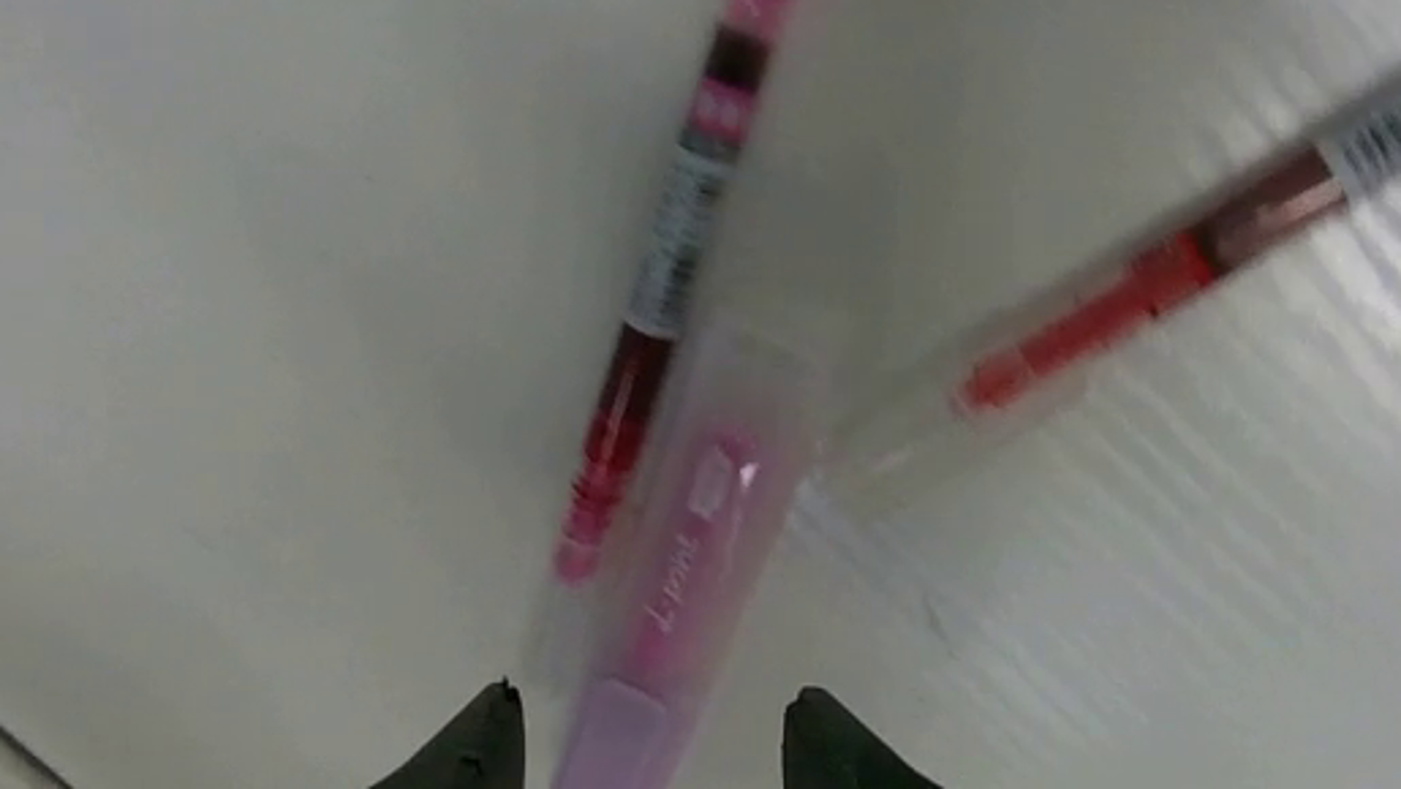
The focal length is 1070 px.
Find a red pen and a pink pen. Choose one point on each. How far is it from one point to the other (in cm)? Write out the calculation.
Red pen: pixel (994, 382), depth: about 16.8 cm
Pink pen: pixel (735, 469), depth: about 18.7 cm
Offset across the image: about 4.1 cm
Depth offset = 18.7 - 16.8 = 1.9 cm
Straight-line distance = sqrt(offset across the image^2 + depth offset^2) = sqrt(4.1^2 + 1.9^2) = 4.5 cm
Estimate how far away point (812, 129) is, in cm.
16.1
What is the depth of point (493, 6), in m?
0.17
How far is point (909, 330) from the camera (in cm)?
17.1
